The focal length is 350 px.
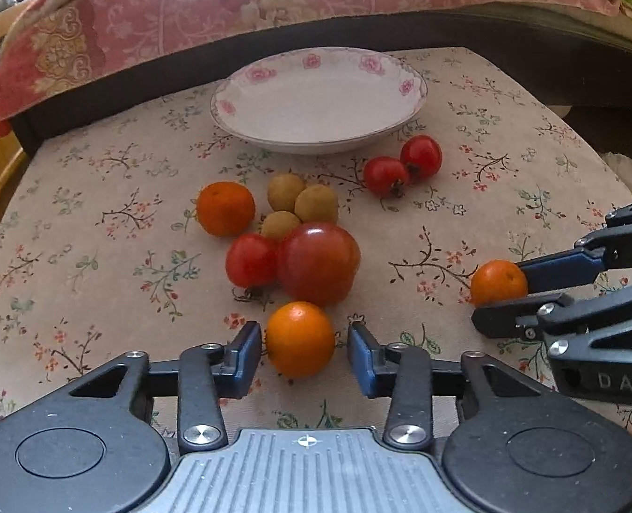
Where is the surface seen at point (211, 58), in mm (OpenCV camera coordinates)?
(-118, -224, 339)

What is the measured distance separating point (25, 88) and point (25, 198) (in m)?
0.146

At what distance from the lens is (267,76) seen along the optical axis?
1.034 feet

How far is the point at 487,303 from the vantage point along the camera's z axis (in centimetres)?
15.4

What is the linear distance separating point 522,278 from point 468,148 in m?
0.140

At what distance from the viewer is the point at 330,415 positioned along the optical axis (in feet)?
0.486

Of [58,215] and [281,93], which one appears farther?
[281,93]

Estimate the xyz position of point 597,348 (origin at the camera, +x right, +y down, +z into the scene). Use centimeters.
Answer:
(8.6, 2.8, 7.9)

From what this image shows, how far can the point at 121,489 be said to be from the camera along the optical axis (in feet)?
0.126

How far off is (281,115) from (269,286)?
16.8 centimetres

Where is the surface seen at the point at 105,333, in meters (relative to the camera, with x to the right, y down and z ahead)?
(-0.124, 0.046, 0.177)

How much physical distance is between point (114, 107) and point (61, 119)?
0.078 meters

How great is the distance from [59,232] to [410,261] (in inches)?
10.59

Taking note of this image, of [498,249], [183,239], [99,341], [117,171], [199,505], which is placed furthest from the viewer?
[117,171]

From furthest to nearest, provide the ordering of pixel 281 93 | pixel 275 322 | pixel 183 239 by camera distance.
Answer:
pixel 281 93, pixel 183 239, pixel 275 322

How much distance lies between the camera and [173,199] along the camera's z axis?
0.799ft

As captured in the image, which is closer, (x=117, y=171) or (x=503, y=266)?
(x=503, y=266)

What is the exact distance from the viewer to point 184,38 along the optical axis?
315mm

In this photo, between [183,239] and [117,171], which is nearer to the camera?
[183,239]

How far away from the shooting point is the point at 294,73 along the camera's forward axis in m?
0.322

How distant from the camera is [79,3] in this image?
0.255m

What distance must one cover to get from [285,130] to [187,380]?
0.233 metres

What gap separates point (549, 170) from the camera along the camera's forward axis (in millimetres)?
234
